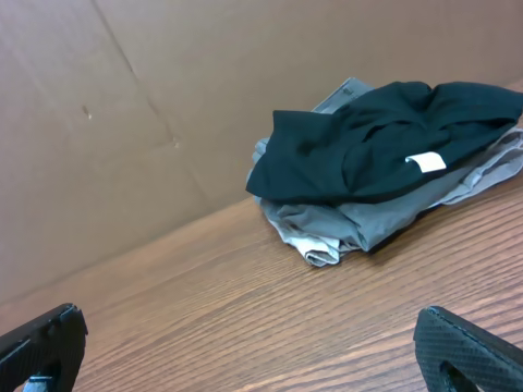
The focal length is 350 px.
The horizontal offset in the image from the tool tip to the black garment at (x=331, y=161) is 8.7 cm right.
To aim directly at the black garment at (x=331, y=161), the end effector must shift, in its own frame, down.
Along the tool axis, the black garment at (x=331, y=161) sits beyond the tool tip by 29.5 cm.
